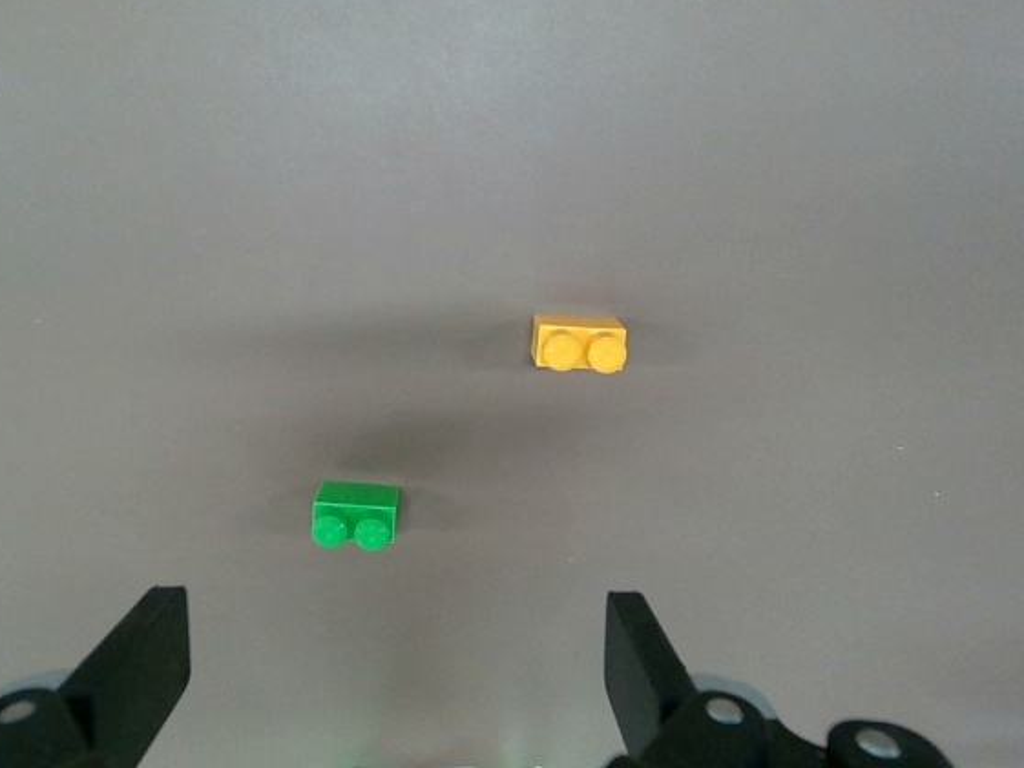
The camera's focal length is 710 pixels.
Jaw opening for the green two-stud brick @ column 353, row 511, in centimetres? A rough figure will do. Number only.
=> 6
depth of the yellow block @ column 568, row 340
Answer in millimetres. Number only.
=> 491
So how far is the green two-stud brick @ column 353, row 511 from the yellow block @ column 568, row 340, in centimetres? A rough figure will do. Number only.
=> 21
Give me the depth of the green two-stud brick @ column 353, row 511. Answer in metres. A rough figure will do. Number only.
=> 0.53
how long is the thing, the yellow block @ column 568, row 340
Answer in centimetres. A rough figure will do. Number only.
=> 6
